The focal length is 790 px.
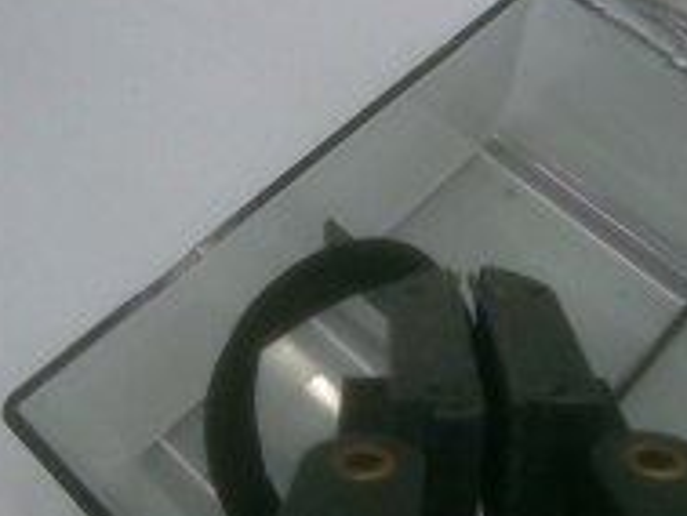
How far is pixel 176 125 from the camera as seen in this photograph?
0.638 feet

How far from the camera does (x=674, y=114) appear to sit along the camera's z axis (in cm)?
15.0

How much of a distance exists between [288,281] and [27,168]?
0.103 metres

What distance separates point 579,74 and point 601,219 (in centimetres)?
3.4

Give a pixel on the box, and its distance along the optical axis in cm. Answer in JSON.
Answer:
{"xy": [172, 288], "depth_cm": 12.1}

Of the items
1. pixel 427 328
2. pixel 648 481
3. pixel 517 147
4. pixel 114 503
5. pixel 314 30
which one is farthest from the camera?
pixel 314 30

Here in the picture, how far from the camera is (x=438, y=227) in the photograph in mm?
175

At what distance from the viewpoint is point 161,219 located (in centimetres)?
18.1

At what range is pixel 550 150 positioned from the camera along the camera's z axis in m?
0.179

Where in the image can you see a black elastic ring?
[241,376]

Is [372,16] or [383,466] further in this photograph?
[372,16]

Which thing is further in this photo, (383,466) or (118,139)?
(118,139)

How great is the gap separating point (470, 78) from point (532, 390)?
9.5 centimetres

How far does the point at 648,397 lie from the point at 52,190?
0.454 feet

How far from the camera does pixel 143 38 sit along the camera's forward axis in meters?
0.208

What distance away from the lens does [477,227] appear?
175 mm

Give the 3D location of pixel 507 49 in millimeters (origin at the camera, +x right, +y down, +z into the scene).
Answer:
(33, -42, 158)

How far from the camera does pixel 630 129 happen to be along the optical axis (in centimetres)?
16.1

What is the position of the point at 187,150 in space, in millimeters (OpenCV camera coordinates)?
(-37, -25, 191)
